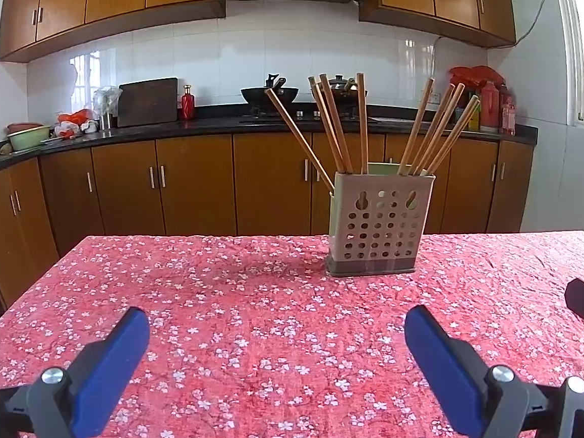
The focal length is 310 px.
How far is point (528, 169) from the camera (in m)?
1.526
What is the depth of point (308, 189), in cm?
151.2
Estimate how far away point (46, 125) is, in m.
1.773
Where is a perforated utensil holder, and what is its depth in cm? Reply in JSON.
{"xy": [378, 212], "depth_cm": 37.4}
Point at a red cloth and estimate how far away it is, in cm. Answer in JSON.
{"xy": [278, 408], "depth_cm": 21.6}
